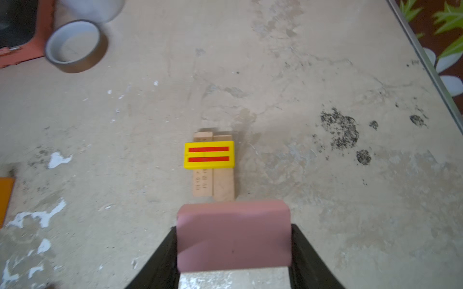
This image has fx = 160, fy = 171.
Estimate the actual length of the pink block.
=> Based on the photo, the length of the pink block is estimated at 6 cm.
